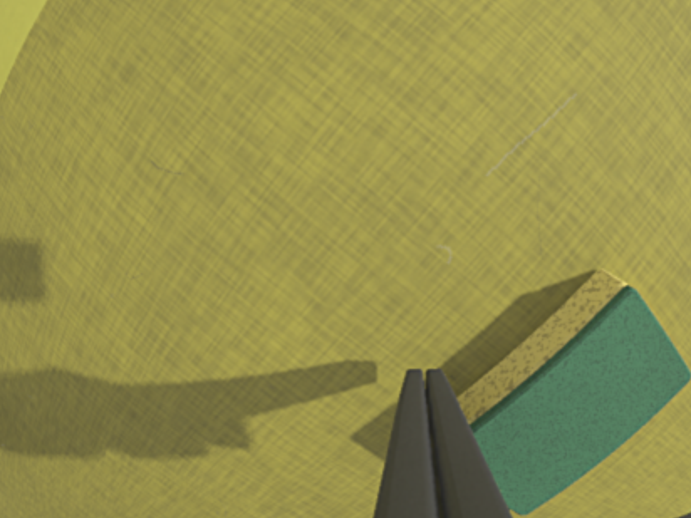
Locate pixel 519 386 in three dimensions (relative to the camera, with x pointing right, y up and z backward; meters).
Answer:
(0.062, -0.048, -0.134)

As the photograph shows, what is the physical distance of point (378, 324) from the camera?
0.520ft

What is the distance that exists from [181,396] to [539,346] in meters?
0.164

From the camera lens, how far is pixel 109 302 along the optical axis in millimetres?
173

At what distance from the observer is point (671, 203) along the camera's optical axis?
0.428 ft

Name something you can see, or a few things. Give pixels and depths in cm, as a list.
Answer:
- sponge (572, 391): 12.8 cm

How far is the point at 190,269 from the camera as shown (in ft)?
0.531

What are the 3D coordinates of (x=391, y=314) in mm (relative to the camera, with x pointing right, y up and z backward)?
(18, -22, -157)

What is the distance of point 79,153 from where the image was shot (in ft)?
0.509

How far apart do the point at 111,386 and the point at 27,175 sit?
118 millimetres

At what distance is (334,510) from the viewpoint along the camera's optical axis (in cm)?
19.3

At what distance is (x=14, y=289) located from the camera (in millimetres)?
183

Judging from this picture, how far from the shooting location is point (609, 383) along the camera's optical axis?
4.95 inches
